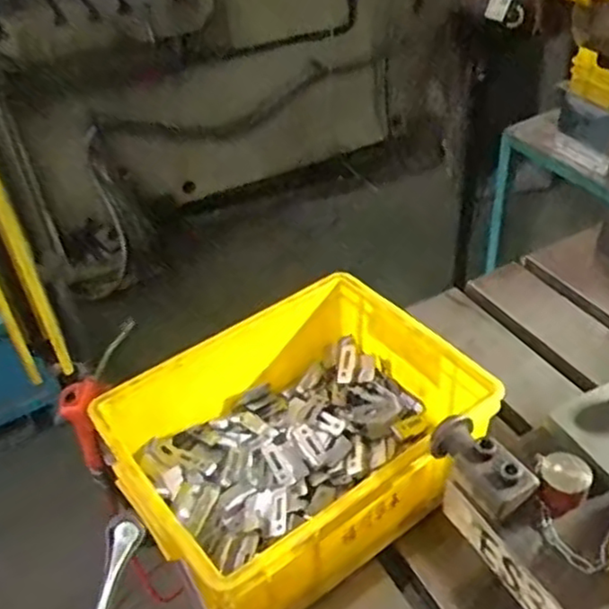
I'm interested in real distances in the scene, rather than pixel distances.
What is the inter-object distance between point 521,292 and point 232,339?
1.521 ft

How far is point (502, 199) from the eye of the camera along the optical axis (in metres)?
1.771

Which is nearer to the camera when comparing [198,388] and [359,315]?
[198,388]

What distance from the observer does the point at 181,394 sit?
74.1 centimetres

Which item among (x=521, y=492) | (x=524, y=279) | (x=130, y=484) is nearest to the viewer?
(x=521, y=492)

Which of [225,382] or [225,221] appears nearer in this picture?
[225,382]

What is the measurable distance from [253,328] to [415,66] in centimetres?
122.1

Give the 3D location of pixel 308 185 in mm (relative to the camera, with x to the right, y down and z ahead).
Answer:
(17, -498, 2910)

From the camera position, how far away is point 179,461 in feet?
2.366

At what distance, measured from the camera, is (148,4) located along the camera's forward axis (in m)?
2.077

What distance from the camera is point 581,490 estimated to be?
55.4 centimetres

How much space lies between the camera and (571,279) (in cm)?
100.7

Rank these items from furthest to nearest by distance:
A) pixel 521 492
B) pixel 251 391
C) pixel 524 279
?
pixel 524 279, pixel 251 391, pixel 521 492

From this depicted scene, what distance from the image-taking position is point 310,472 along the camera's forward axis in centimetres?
72.7

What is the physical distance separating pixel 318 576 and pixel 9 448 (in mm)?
1763

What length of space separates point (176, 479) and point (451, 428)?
283 millimetres

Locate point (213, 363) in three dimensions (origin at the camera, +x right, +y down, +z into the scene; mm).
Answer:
(-100, 65, 761)

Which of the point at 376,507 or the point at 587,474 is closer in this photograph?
the point at 587,474

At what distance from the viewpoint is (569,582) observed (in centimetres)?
51.5

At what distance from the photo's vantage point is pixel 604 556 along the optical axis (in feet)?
1.722

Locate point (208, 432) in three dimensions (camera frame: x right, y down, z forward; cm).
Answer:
(-10.6, 14.2, 76.8)

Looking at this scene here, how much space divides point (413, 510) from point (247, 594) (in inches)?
8.37

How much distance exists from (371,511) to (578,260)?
563 mm
